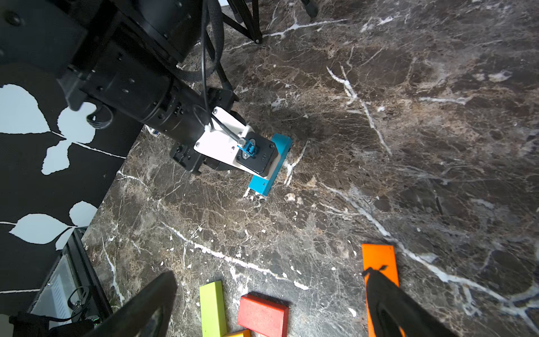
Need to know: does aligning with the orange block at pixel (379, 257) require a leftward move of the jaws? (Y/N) N.
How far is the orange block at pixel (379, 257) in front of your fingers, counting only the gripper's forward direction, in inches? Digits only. 2.9
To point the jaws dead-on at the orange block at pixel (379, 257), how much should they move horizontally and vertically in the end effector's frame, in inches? right 4.4; down 2.7
